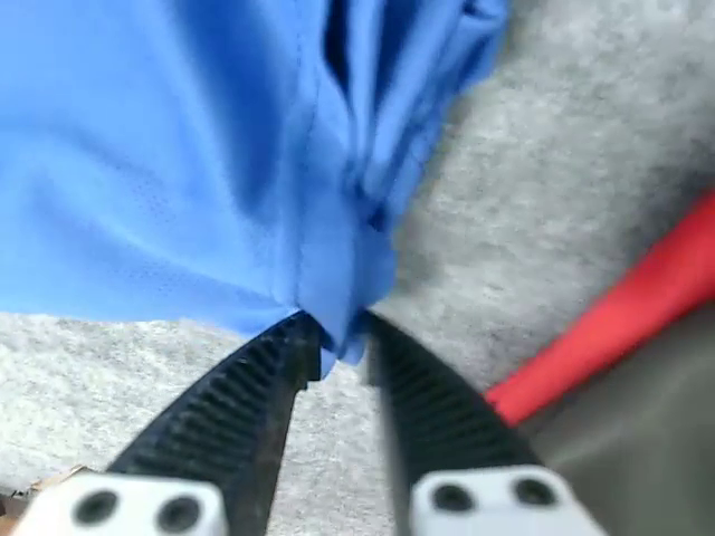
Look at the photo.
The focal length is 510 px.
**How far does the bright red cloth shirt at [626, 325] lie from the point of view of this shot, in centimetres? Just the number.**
12.8

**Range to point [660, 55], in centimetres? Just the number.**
10.4

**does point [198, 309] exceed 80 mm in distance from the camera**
Yes

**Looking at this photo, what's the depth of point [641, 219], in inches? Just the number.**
4.9

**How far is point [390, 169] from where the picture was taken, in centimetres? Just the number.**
11.2

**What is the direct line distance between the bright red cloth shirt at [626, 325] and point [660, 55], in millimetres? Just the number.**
63

